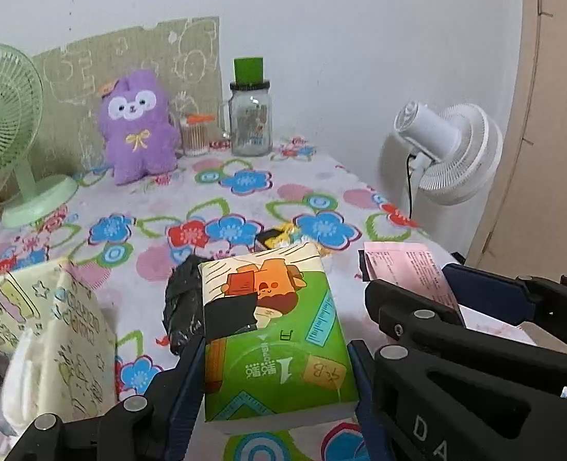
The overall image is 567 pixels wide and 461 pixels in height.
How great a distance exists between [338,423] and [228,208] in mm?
310

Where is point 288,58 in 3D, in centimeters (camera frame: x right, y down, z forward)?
(1.3, -38.9, 64.0)

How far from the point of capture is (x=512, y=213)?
103.0cm

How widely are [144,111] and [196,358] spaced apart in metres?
0.525

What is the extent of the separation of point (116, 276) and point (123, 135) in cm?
29.2

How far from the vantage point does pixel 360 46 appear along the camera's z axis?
67.7 centimetres

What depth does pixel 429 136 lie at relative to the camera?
67.6 centimetres

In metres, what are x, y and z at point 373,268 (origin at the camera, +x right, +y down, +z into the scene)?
(0.043, 0.018, 0.148)

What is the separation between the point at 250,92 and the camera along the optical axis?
522 mm

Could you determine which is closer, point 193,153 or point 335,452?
point 335,452

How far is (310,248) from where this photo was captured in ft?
0.449

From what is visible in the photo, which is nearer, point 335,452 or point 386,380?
point 386,380

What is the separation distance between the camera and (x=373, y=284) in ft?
0.432

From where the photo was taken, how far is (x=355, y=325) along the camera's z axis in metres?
0.265

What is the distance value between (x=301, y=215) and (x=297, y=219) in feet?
0.038

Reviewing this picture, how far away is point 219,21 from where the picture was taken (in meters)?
0.544

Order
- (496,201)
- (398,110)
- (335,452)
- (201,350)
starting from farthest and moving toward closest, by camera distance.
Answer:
(496,201), (398,110), (335,452), (201,350)

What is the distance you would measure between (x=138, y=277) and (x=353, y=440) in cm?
26.3

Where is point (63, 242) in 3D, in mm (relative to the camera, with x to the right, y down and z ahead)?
(-310, 9, 370)

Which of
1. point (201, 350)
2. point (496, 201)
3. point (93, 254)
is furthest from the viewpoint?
point (496, 201)

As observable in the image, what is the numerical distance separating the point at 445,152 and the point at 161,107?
2.115 feet

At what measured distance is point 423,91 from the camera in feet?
2.648

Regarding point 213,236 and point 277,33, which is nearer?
point 213,236
